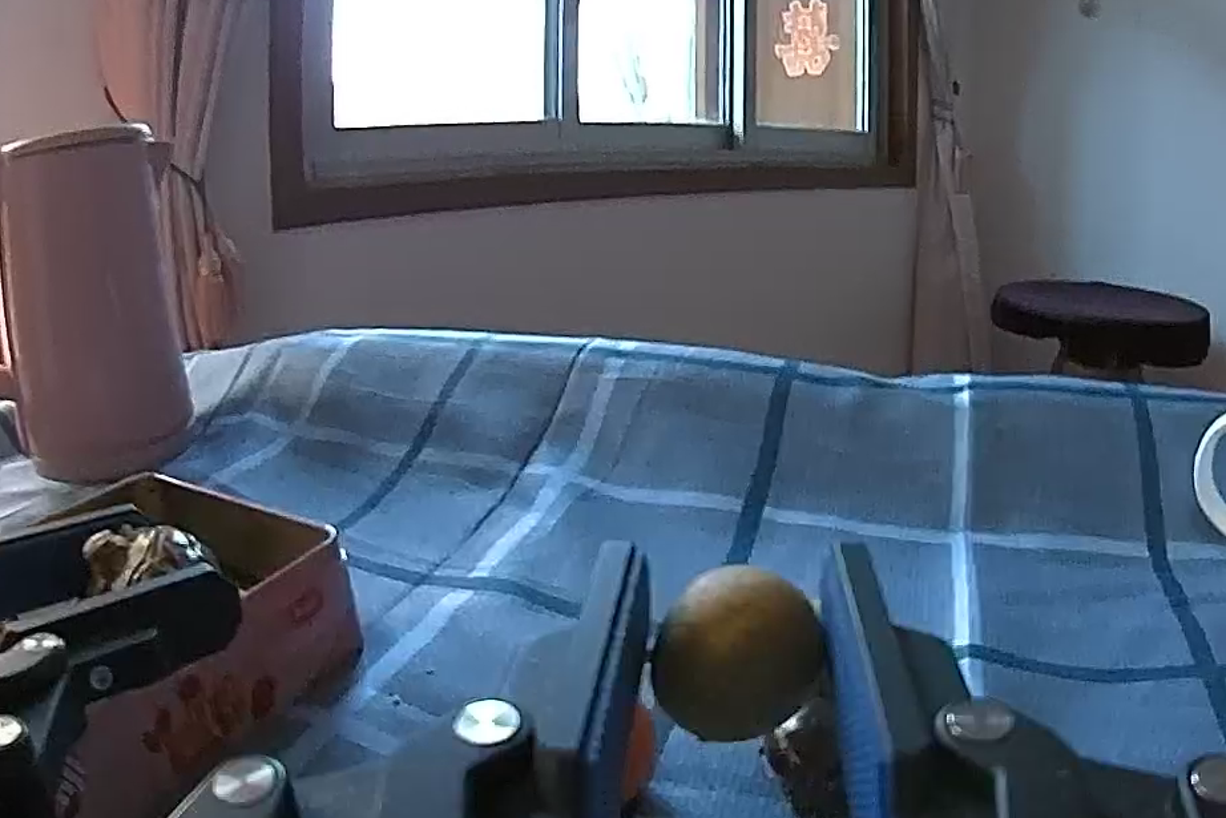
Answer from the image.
<question>Suppose the smooth round tan fruit at <738, 648> leans over sideways onto the pink kettle at <67, 306>. Which side of the smooth round tan fruit at <738, 648> should be propped, right or left, camera's view?</question>
<answer>left</answer>
<question>If a function returns true when its first argument is farther from the camera, does `check(the smooth round tan fruit at <738, 648>, the pink kettle at <67, 306>)` return true?</question>
<answer>no</answer>
<question>For someone standing across from the camera and looking straight back at it, is the smooth round tan fruit at <738, 648> to the left or right of the pink kettle at <67, 306>?</question>
<answer>left</answer>
<question>If the arm drove the camera straight at either of the smooth round tan fruit at <738, 648> or the pink kettle at <67, 306> at the same speed, which would leave less time to stop before impact?</question>
<answer>the smooth round tan fruit</answer>
